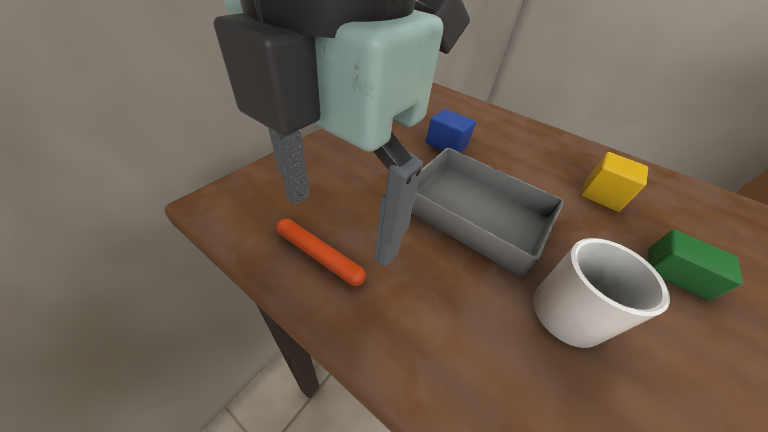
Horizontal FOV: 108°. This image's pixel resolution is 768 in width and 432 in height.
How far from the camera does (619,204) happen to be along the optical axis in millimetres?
328

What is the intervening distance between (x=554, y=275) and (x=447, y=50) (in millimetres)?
175

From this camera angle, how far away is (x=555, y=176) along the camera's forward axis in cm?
37.5

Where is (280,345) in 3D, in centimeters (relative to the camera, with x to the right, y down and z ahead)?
(-19.7, 24.6, 53.8)

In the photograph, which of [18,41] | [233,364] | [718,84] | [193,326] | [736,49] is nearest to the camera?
[18,41]

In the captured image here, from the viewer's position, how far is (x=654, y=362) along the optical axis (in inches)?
8.53

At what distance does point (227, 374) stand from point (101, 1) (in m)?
0.78

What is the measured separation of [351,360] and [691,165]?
5.015 feet

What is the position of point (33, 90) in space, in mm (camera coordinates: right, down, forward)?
(-305, -109, 247)

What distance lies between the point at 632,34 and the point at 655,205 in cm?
104.7

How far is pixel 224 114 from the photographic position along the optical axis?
391 mm

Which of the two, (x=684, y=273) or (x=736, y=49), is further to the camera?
(x=736, y=49)

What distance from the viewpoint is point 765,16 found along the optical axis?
81.8cm

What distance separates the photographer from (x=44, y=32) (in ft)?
0.78

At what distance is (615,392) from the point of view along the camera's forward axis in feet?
0.66

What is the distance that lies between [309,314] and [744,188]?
4.822 feet

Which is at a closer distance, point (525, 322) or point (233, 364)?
point (525, 322)

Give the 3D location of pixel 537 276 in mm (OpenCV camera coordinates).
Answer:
(142, 56, 262)

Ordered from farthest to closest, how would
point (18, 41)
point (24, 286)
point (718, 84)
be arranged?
1. point (718, 84)
2. point (24, 286)
3. point (18, 41)

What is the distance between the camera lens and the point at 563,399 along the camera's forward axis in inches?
7.63

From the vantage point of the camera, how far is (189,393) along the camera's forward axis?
637 millimetres

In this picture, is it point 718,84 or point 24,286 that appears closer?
point 24,286

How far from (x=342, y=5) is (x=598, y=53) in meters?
1.40
